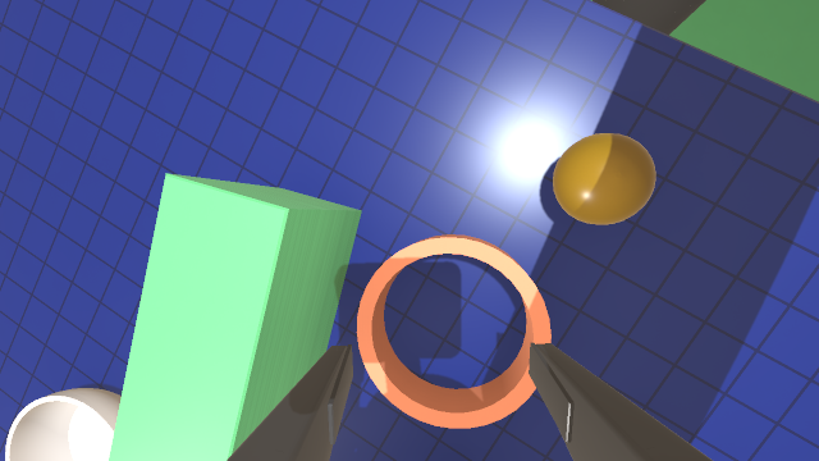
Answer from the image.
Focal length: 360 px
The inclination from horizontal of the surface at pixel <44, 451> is 65 deg.
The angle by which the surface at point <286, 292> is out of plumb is 0 deg.
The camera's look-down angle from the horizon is 79 deg.
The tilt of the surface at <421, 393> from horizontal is 90 deg.
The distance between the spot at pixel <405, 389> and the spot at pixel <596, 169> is 13.3 centimetres.
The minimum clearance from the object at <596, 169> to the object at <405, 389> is 3.2 centimetres.
